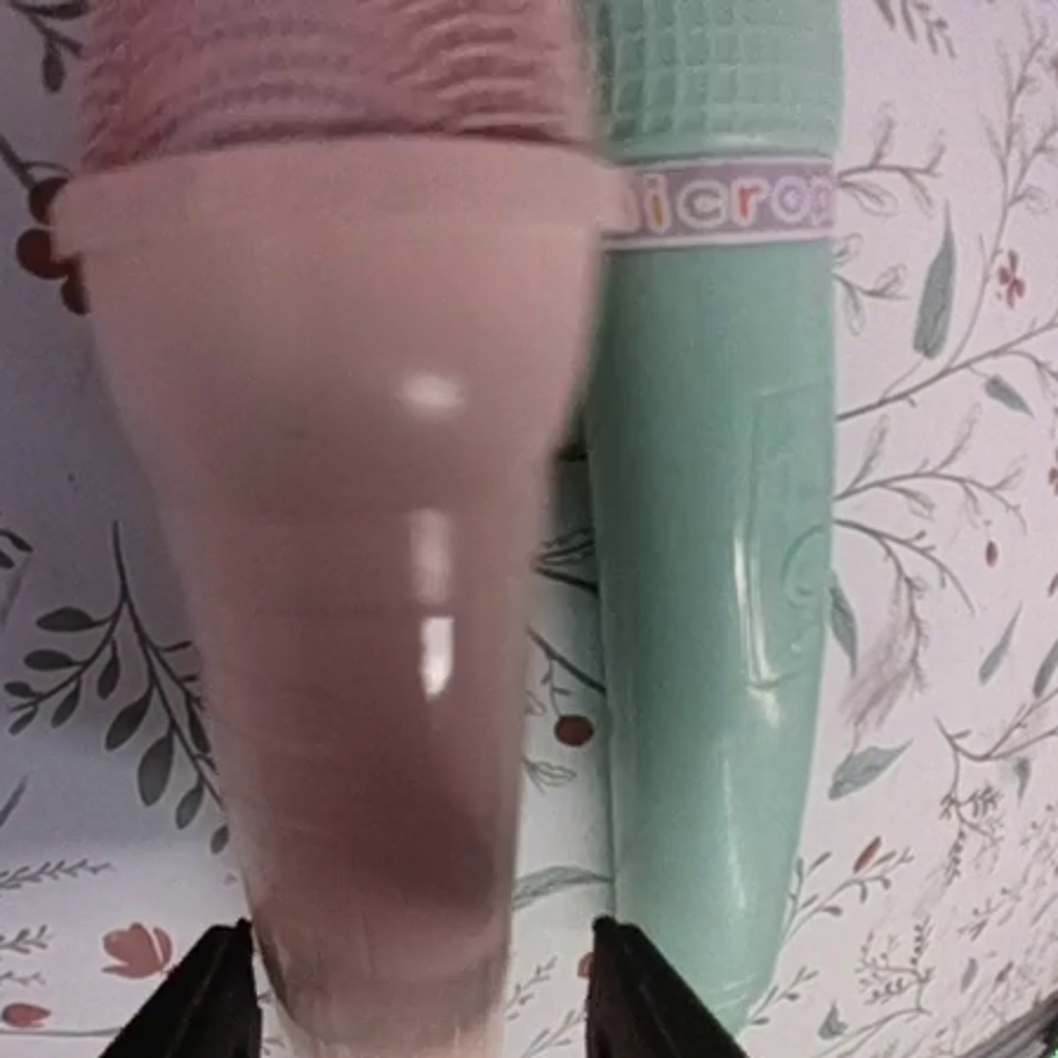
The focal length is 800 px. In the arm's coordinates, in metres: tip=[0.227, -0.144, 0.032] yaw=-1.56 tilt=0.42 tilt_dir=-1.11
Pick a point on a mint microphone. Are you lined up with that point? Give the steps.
Mint microphone: at (712, 399)
Where the gripper would land: (422, 962)
Gap right in the picture ~ 0.033 m
Gap up in the picture ~ 0.070 m
Picture right, in the arm's axes = (cos(yaw), sin(yaw)) = (cos(-1.56), sin(-1.56)) = (0.011, -1.000)
Picture up, in the arm's axes = (-sin(yaw), cos(yaw)) = (1.000, 0.011)
Move = gap right * picture right + gap up * picture up = 0.033 * (0.011, -1.000) + 0.070 * (1.000, 0.011) = (0.070, -0.032) m
New position = tip + move = (0.227, -0.144) + (0.070, -0.032) = (0.297, -0.176) m
Length of the move = sqrt(0.070**2 + (-0.032)**2) = 0.077 m
Lined up (within 0.02 m)? 0.077 >= 0.02, so no
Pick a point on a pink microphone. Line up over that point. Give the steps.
Pink microphone: at (340, 206)
Where the gripper would land: (422, 962)
Gap right in the picture ~ -0.010 m
Gap up in the picture ~ 0.086 m
Picture right, in the arm's axes = (cos(yaw), sin(yaw)) = (cos(-1.56), sin(-1.56)) = (0.011, -1.000)
Picture up, in the arm's axes = (-sin(yaw), cos(yaw)) = (1.000, 0.011)
Move = gap right * picture right + gap up * picture up = -0.010 * (0.011, -1.000) + 0.086 * (1.000, 0.011) = (0.086, 0.011) m
New position = tip + move = (0.227, -0.144) + (0.086, 0.011) = (0.313, -0.133) m
Length of the move = sqrt(0.086**2 + 0.011**2) = 0.087 m
Already lined up (within 0.02 m)? 0.087 >= 0.02, so no
